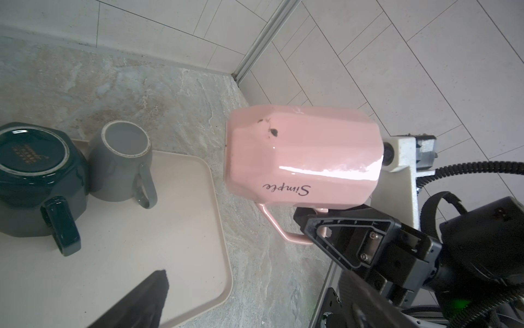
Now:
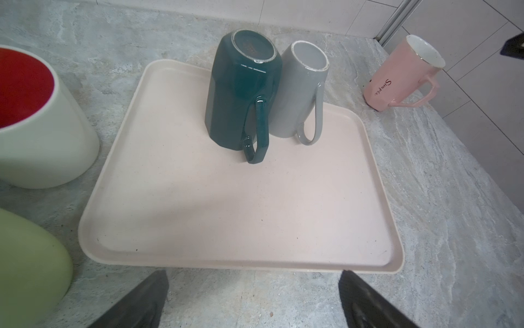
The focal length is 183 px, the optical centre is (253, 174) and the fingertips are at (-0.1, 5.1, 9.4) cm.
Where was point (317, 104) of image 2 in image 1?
[143, 179]
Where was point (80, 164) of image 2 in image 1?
out of view
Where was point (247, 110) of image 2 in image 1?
[41, 212]
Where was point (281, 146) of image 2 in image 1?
[117, 212]
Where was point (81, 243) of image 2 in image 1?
out of view
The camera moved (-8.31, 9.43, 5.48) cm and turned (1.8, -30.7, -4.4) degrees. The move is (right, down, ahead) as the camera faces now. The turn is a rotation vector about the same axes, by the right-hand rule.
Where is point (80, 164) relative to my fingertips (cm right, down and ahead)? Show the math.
In image 1: out of view, so can't triangulate
Depth by eye ≈ 18.1 cm
Right of the camera = (x - centre x) × depth / focal length = (80 - 253) × 18.1 / 183 = -17.1 cm
Down from the camera = (y - centre y) × depth / focal length = (164 - 174) × 18.1 / 183 = -1.0 cm
Offset = (right, down, depth) - fingertips = (-17.1, -1.0, 18.1) - (-0.1, 5.1, 9.4) = (-17.0, -6.1, 8.7) cm
Between the fingers? no
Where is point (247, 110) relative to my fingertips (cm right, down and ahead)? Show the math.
In image 1: (41, 212)
Lens distortion: small, but non-square pixels can throw off triangulation
Depth by eye ≈ 20.0 cm
Right of the camera ≈ -0.6 cm
Down from the camera ≈ -6.5 cm
Offset = (right, down, depth) - fingertips = (-0.6, -6.5, 20.0) - (-0.1, 5.1, 9.4) = (-0.5, -11.6, 10.6) cm
Between the fingers? no
